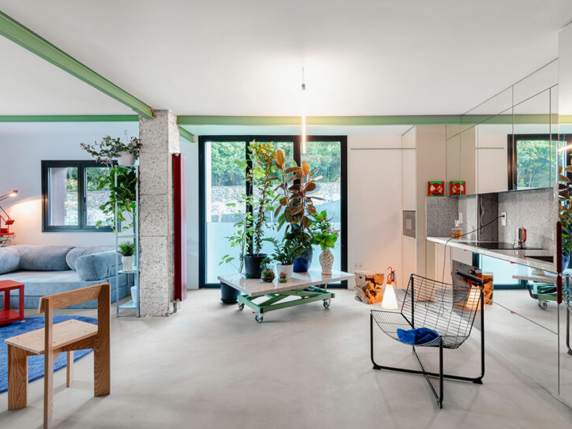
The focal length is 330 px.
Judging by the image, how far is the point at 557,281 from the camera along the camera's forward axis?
2.41 meters

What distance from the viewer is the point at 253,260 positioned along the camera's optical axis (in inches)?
180

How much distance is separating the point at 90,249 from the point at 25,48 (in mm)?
3470

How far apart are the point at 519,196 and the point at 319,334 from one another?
2612 mm

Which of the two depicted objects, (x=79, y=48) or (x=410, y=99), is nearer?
(x=79, y=48)

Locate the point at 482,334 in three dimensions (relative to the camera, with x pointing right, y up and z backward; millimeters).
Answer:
(1532, -940, -2667)

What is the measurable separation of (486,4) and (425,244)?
11.2 ft

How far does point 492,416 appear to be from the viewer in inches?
87.8

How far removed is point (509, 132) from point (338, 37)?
6.85 ft

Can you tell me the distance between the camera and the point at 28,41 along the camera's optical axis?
2.35 meters

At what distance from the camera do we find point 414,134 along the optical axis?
16.6 feet

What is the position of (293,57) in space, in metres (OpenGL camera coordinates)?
(0.06, 1.33, -2.83)

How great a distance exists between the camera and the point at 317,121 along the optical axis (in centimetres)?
473

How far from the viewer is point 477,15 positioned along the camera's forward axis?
225 centimetres

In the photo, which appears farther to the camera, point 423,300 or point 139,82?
point 423,300

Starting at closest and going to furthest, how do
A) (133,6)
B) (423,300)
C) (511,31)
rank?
(133,6) < (511,31) < (423,300)

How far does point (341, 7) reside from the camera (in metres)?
2.13

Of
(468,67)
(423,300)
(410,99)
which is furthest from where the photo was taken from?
(423,300)

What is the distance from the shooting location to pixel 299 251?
469 centimetres

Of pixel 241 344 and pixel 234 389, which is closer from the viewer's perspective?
pixel 234 389

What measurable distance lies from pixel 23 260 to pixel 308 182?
184 inches

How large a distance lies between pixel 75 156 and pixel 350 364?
555 centimetres

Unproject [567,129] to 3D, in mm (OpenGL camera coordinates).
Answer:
(1908, 574, -2338)
